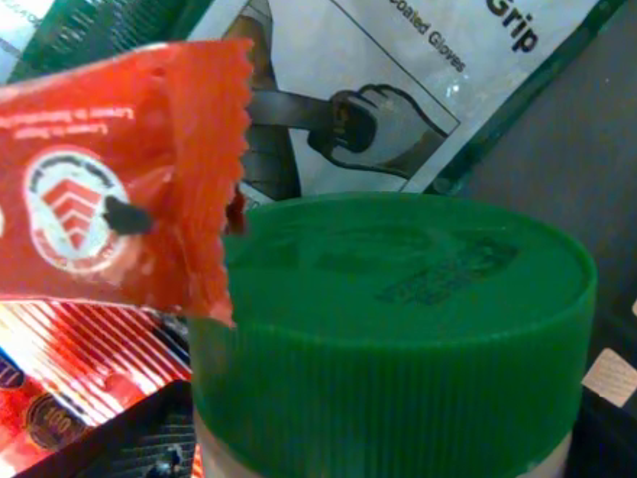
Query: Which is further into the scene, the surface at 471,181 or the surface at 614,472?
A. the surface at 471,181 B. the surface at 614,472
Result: A
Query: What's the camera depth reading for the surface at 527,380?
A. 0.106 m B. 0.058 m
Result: B
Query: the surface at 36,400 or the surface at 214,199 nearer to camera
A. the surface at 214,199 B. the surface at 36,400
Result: A
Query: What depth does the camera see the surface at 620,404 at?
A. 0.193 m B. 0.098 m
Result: B
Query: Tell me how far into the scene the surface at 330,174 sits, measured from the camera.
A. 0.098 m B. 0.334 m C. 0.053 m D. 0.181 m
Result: A
